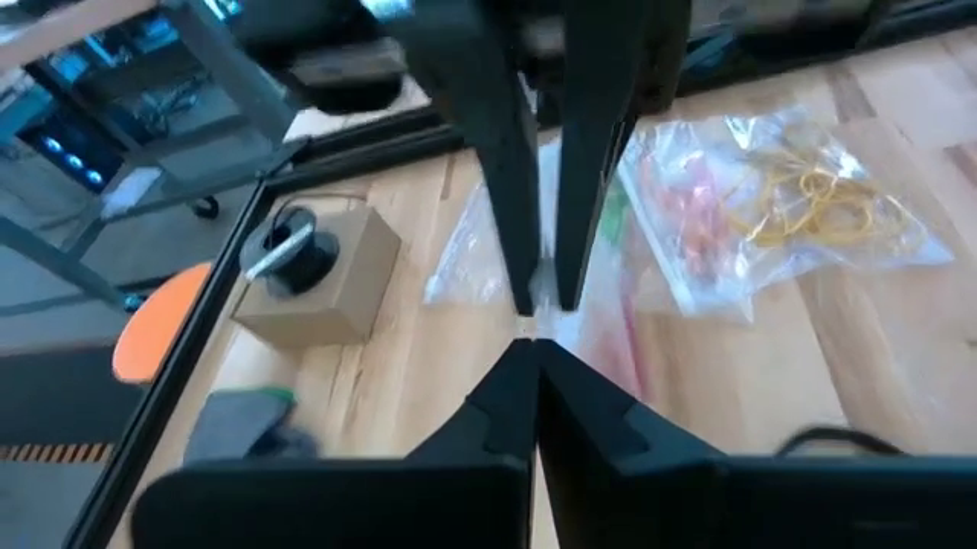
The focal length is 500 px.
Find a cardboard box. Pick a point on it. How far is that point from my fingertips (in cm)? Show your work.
Where the fingertips would meet: pixel (537, 365), depth ≈ 11.0 cm
Cardboard box: pixel (324, 317), depth ≈ 37.5 cm
Ahead = object depth − fingertip depth = 37.5 − 11.0 = 26.5 cm
Right of the fingertips ≈ -13.7 cm
Down from the fingertips ≈ 1.1 cm
Distance = √(ahead² + right² + down²) = √(26.5² + (-13.7)² + 1.1²) = 29.9 cm
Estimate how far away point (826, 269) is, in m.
0.299
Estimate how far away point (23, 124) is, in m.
2.683
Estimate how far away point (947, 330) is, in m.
0.256
